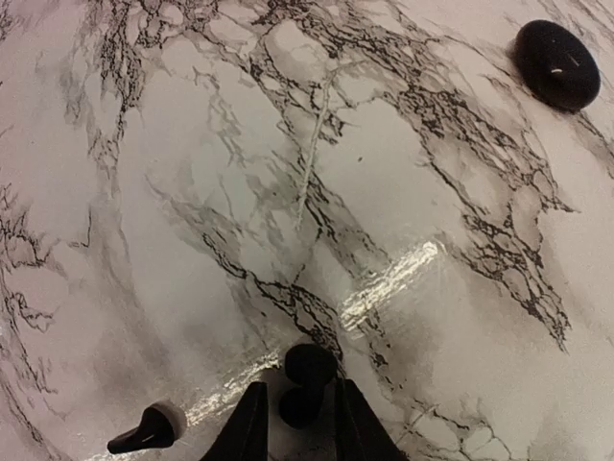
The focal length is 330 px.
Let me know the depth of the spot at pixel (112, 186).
approx. 0.118 meters
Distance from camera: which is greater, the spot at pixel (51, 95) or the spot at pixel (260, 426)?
the spot at pixel (51, 95)
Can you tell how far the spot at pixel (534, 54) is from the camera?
approx. 0.109 meters
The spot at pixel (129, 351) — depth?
approx. 0.103 meters
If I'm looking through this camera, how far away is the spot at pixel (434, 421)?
approx. 0.093 meters
